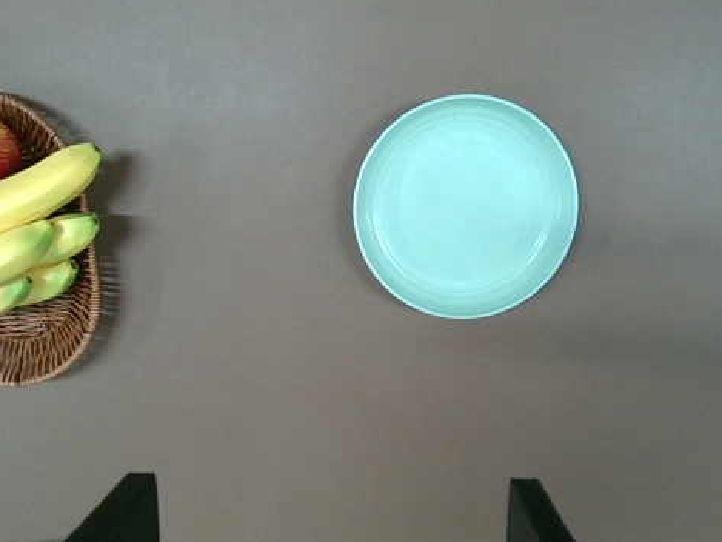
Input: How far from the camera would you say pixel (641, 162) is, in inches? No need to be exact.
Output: 21 in.
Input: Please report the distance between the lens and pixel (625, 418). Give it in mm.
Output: 587 mm.
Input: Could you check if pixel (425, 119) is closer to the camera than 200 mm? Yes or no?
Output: No.
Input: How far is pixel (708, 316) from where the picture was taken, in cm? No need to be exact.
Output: 56 cm.
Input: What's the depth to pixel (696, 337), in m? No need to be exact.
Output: 0.57 m.
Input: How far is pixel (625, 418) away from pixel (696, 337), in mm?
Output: 104 mm.
